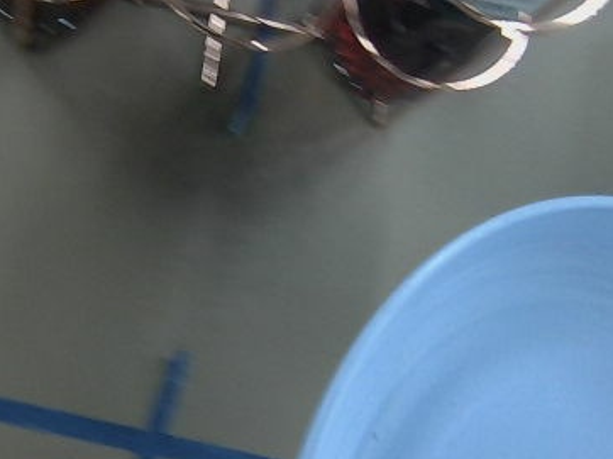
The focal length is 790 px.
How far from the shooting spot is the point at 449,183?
0.40 m

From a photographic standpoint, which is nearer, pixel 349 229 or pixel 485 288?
pixel 485 288

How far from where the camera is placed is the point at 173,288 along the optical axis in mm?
348

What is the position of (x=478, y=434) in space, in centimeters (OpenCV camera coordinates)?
(4.2, 5.1, 20.4)

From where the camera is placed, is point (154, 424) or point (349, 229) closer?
point (154, 424)

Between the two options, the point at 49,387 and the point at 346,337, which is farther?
the point at 346,337

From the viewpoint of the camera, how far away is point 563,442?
21.3 centimetres

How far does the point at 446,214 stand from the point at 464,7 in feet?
0.40

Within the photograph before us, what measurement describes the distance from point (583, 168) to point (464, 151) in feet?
0.23

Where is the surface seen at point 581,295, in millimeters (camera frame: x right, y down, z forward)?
(72, 17, 217)

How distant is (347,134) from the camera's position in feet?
1.28

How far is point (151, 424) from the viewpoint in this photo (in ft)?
1.09

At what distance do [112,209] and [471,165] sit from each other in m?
0.18

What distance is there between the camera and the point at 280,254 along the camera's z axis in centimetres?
36.7

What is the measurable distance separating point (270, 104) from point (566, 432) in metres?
0.22

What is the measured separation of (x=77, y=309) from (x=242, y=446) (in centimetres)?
9.4

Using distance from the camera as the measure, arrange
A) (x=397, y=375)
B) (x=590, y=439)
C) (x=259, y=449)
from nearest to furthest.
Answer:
1. (x=397, y=375)
2. (x=590, y=439)
3. (x=259, y=449)

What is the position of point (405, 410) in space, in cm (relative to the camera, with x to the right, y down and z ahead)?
(2.3, 4.3, 19.3)

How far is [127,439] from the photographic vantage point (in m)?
0.33

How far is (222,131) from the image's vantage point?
1.215 feet

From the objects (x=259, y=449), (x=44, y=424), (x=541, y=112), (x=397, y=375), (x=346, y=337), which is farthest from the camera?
(x=541, y=112)

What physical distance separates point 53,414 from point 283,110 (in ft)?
0.58

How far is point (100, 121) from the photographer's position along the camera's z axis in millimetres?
352
